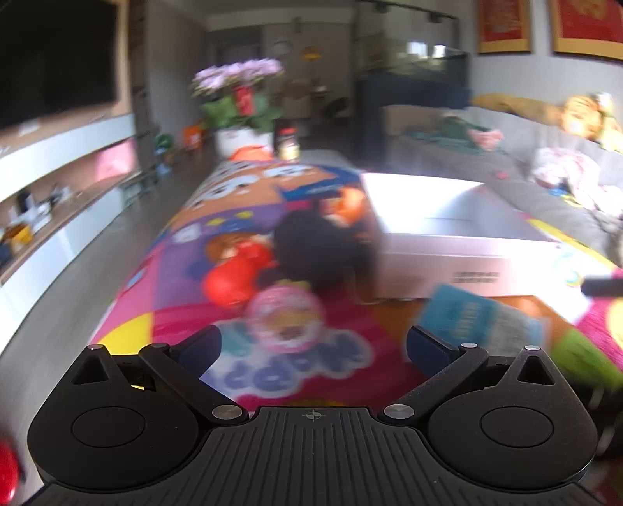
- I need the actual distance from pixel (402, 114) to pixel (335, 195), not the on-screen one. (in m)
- Around 1.736 m.
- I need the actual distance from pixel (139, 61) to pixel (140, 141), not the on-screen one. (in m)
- Around 0.826 m.
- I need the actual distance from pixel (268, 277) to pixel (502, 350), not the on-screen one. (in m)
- Around 0.204 m.
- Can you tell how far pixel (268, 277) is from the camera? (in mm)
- 261 mm, roughly.
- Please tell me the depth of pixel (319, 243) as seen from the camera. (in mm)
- That's 269 mm.
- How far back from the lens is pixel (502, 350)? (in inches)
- The camera is 6.6 in from pixel (502, 350).
